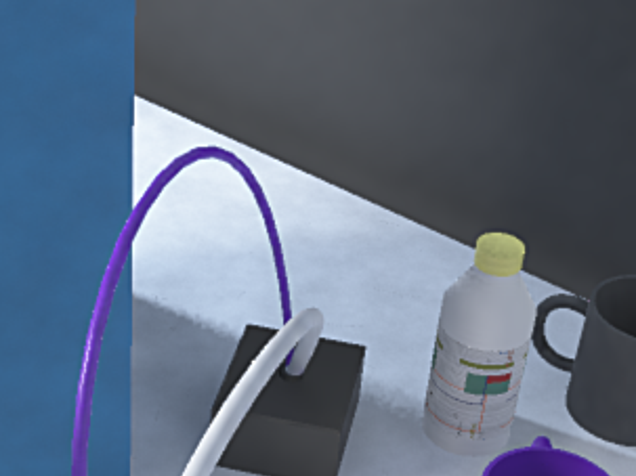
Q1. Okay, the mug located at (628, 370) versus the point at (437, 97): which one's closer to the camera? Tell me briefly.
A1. The mug located at (628, 370) is the nearer one.

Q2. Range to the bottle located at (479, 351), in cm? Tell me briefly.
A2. Estimated at 89.5cm.

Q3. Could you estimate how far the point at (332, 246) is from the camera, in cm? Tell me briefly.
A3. It's about 114.3cm away.

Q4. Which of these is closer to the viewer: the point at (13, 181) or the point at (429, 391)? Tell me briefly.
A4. The point at (13, 181), it seems.

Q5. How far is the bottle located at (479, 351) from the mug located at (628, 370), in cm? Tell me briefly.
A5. My estimate is 11.0cm.

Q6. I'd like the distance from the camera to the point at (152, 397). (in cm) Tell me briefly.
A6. 96.5cm or so.

